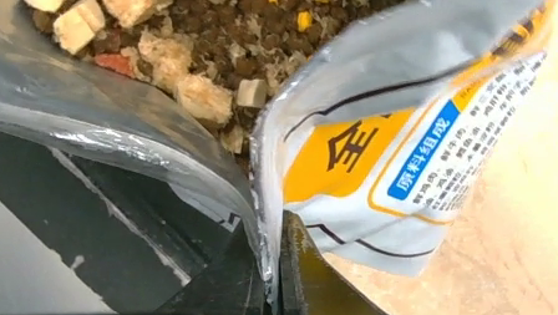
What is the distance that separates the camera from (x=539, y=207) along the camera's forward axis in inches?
16.23

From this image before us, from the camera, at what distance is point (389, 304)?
402 mm

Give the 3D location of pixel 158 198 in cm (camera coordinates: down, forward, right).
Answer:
(2.8, 36.8, -8.2)

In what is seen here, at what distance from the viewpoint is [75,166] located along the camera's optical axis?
355 mm

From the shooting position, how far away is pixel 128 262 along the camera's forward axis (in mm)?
364

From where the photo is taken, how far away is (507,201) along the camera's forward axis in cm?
40.8

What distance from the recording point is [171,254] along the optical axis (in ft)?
1.210

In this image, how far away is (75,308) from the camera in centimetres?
36.2

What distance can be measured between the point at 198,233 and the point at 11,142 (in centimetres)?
13.5

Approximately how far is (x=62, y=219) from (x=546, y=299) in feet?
1.196

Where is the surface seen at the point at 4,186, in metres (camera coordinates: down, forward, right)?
(0.019, 0.348, -0.178)

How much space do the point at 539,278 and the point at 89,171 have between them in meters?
0.345

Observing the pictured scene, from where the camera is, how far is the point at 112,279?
14.31 inches

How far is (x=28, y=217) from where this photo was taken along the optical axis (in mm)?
352

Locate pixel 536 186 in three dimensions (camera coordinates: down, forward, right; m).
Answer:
(0.022, 0.410, 0.196)
